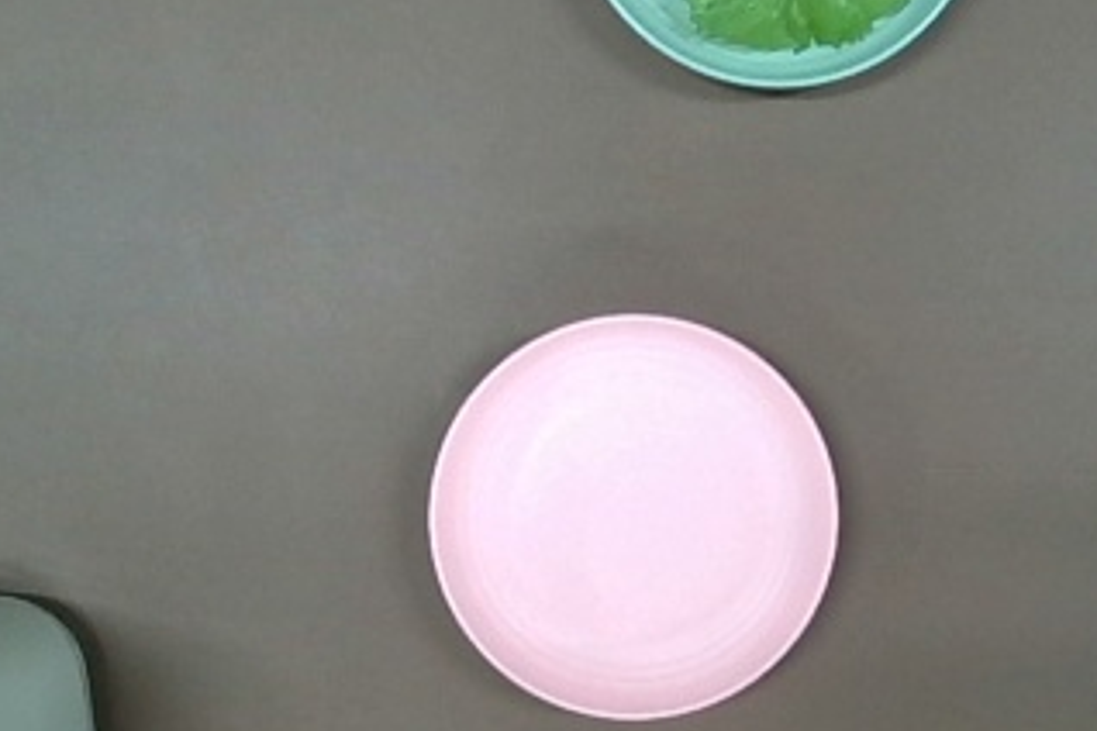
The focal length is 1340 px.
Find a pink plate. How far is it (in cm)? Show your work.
Position in the image: (633, 515)
Endpoints: (429, 517), (839, 517)
Apparent size = 839 - 429 = 410 px
Real size: about 20.3 cm
Depth = focal length * real size / apparent size = 1340 * 20.3 / 410 = 66.3 cm
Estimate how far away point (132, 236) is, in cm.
66.4
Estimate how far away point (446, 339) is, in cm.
67.1
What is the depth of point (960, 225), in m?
0.667
